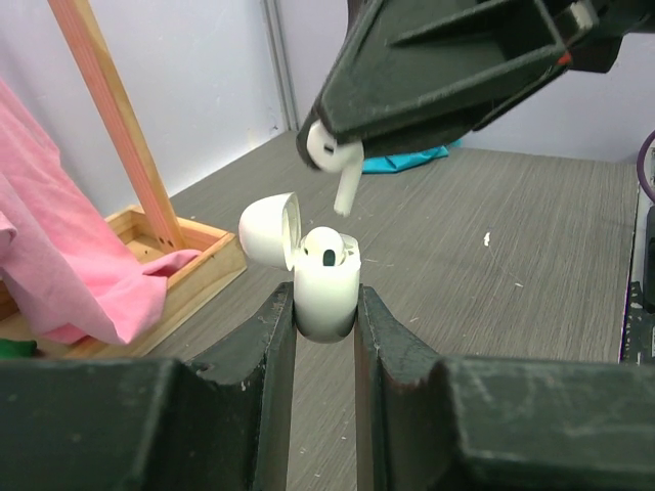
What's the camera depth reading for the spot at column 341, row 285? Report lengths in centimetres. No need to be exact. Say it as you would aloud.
twelve centimetres

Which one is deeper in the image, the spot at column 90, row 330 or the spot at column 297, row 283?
the spot at column 90, row 330

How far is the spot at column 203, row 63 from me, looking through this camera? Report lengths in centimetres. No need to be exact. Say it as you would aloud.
seventy-seven centimetres

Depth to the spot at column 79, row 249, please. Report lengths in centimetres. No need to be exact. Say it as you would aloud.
forty-five centimetres

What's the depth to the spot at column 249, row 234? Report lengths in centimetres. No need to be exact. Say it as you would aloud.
twelve centimetres

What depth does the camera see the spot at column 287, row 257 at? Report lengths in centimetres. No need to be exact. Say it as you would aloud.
twelve centimetres

